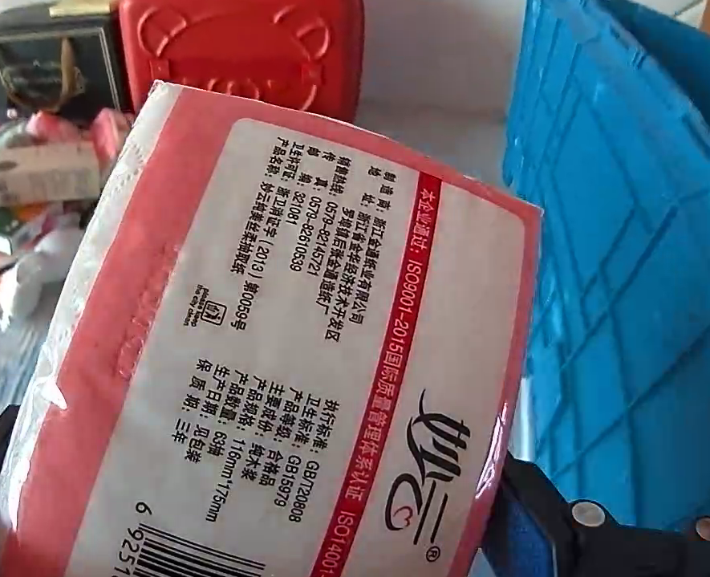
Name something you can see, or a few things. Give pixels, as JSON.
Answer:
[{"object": "blue crate", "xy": [676, 327]}]

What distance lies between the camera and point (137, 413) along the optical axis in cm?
7.6

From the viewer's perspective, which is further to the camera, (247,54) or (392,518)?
(247,54)

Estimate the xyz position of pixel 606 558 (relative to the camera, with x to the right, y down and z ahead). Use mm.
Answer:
(45, 45, 67)

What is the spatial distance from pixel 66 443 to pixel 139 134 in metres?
0.061

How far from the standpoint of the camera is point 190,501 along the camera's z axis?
0.075m

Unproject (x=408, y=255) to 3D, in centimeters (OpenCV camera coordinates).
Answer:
(1.0, -0.6, 9.5)

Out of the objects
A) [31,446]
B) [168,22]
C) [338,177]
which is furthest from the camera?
[168,22]

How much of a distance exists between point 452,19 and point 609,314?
570 mm

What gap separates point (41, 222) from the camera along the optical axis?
39.5 cm

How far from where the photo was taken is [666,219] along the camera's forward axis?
21.1cm

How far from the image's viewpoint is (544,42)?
0.410 m

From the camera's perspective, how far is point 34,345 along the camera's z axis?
39.7 cm

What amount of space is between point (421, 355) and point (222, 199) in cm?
4.7

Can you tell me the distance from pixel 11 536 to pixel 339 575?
0.196 ft

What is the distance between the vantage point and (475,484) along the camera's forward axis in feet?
0.290

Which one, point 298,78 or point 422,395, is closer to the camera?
point 422,395

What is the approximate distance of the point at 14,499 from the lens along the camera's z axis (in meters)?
0.068
